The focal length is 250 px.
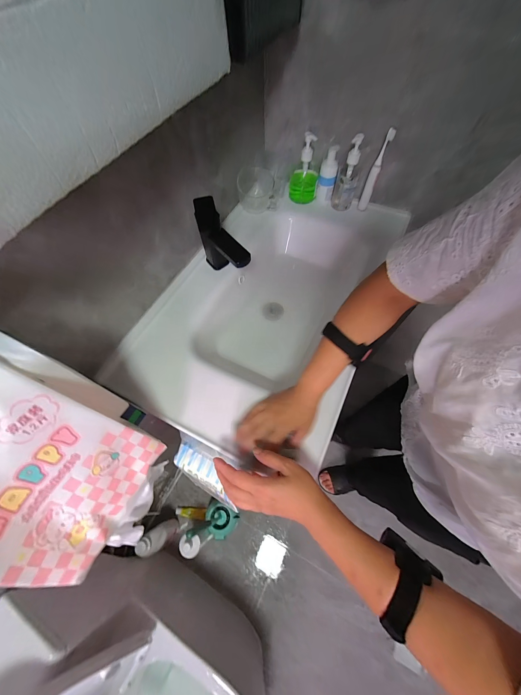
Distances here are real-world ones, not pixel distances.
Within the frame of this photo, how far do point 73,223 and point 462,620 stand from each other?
2.153ft

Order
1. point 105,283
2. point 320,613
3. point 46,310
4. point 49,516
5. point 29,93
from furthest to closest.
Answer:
point 320,613 > point 105,283 > point 46,310 > point 49,516 > point 29,93

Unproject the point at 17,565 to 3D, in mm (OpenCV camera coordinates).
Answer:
(-281, 251, 292)

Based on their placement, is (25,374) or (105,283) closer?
(25,374)

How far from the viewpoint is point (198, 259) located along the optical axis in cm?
65.9

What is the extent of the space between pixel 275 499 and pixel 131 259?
1.611 ft

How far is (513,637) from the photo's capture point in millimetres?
232

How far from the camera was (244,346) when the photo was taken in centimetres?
67.9

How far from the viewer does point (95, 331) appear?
48.0 centimetres

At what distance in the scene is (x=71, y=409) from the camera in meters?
0.33

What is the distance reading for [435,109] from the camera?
21.41 inches

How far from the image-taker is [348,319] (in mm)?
404

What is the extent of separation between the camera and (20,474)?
302 mm

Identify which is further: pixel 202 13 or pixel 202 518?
pixel 202 518

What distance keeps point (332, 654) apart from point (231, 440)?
1078 mm

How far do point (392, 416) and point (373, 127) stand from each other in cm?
72.5

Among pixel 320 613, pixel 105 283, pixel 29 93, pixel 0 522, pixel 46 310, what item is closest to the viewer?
pixel 29 93

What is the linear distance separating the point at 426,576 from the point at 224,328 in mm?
573

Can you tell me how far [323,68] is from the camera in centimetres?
59.3

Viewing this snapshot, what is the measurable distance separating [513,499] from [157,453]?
42.6cm

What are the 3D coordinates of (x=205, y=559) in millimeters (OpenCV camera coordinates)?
(-223, 852, 1021)

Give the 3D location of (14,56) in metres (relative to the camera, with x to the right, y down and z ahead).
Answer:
(-0.183, -0.217, 0.189)

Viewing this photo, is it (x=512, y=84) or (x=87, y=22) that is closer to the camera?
(x=87, y=22)
